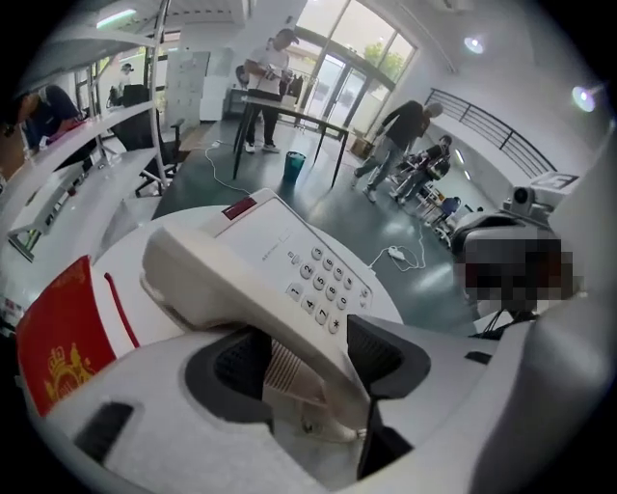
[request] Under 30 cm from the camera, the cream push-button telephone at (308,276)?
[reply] Yes
